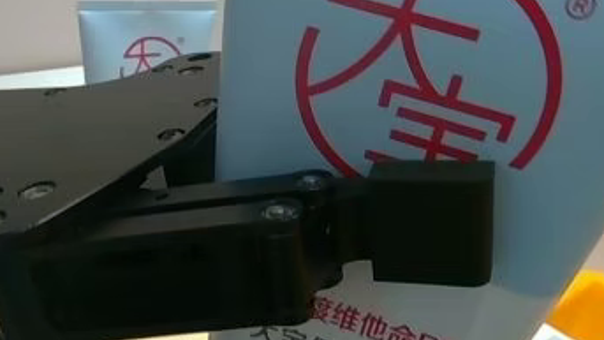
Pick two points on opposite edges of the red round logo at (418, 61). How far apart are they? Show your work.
Physical size: about 3.5 cm
Edge pixels: (295, 67), (561, 55)
Size in pixels = sqrt((561 - 295)^2 + (67 - 55)^2) = 266 px
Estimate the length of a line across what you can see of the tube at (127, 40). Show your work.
Physical size: about 6.9 cm
Edge pixels: (81, 40), (210, 40)
Size in pixels = 210 - 81 = 129 px
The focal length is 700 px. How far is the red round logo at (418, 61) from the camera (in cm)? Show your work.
Depth = focal length * physical size / size in pixels = 700 * 3.5 / 266 = 9.2 cm
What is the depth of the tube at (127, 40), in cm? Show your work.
Depth = focal length * physical size / size in pixels = 700 * 6.9 / 129 = 37.4 cm
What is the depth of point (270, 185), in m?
0.104
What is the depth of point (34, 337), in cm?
10.4
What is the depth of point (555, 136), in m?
0.093
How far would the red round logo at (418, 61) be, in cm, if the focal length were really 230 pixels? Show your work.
Depth = focal length * physical size / size in pixels = 230 * 3.5 / 266 = 3.0 cm
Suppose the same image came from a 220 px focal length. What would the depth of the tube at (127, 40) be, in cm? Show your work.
Depth = focal length * physical size / size in pixels = 220 * 6.9 / 129 = 11.8 cm
